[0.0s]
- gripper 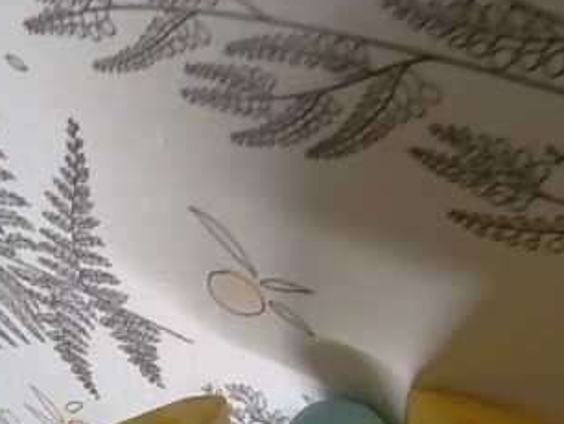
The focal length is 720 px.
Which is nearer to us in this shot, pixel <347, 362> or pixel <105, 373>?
pixel <347, 362>

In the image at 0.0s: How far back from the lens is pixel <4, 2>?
8.6 centimetres

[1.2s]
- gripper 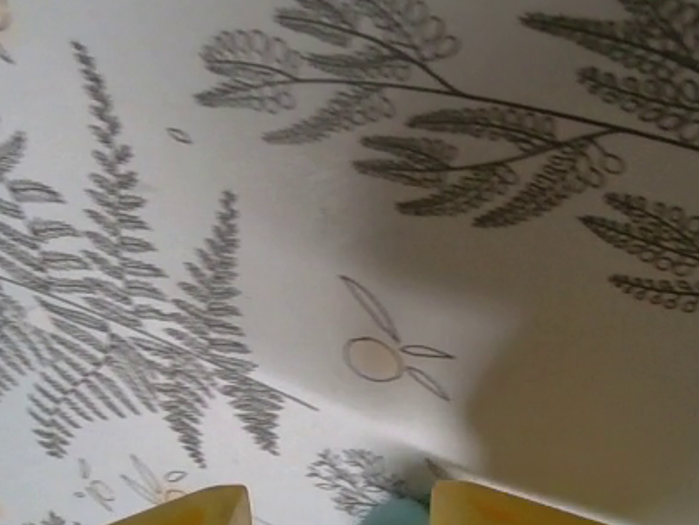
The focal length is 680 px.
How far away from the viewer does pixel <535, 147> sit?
7.2 centimetres

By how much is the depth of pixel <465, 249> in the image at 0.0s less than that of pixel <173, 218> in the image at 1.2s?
2.3 centimetres

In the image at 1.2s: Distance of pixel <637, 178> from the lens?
6.9 centimetres

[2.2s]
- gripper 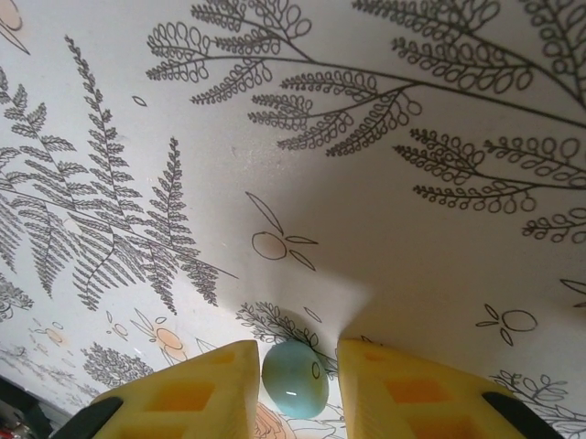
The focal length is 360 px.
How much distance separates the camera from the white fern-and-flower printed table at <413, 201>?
6.3 centimetres

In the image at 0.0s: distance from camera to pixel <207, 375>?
11.3 centimetres

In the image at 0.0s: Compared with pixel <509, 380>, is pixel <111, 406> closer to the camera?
no

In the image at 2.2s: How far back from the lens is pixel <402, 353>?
7.9 centimetres

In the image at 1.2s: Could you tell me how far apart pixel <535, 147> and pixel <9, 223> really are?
8.9 centimetres

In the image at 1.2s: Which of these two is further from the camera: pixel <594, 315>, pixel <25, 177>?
pixel <25, 177>

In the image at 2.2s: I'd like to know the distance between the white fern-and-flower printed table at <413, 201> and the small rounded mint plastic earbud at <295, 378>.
5.6 centimetres

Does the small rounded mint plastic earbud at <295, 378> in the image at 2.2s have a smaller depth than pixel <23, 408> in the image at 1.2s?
yes

